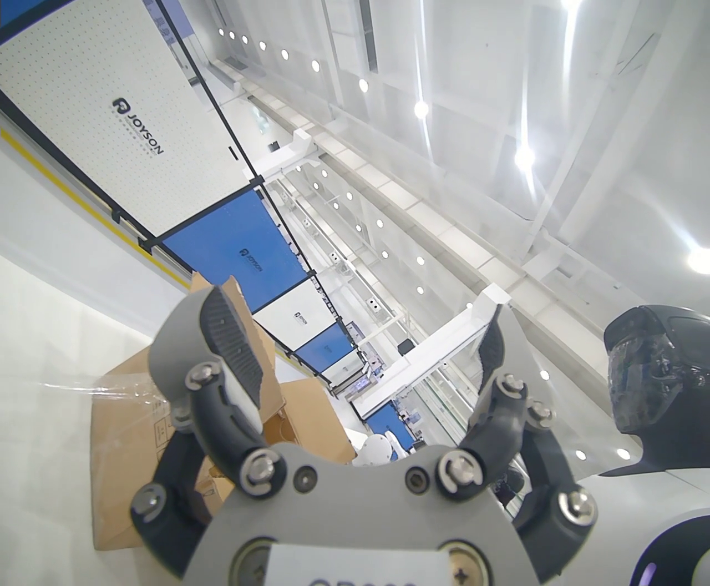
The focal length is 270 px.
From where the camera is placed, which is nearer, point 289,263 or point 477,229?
point 289,263

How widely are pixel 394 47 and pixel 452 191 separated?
10.156 feet

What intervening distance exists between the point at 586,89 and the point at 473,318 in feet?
15.251

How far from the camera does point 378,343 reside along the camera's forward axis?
7.523 metres

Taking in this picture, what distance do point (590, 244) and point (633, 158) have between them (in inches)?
63.08

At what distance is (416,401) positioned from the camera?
294.18 inches

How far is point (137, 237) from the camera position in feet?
7.120

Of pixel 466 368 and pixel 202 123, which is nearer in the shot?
pixel 202 123

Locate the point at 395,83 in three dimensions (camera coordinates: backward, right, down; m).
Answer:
(-5.468, 0.693, -4.450)

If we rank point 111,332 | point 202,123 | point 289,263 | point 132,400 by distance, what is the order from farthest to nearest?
point 289,263, point 202,123, point 111,332, point 132,400

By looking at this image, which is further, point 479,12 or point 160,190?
point 479,12

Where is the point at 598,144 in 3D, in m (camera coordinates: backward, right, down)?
(-3.562, 3.420, -2.156)

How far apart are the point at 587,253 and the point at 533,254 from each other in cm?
102.7

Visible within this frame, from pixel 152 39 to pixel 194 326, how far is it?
7.807 feet

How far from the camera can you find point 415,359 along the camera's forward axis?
6604 mm

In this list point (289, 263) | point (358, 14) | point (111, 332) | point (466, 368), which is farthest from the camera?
point (466, 368)

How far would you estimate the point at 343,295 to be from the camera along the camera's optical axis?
789.5 centimetres

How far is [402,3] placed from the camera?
13.925ft

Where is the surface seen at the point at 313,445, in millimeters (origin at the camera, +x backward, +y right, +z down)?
(-565, -105, 332)

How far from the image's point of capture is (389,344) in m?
7.550

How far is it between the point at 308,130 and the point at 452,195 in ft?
16.938

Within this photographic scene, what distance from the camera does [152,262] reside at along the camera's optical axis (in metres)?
2.180

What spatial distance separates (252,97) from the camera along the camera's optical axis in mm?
8424
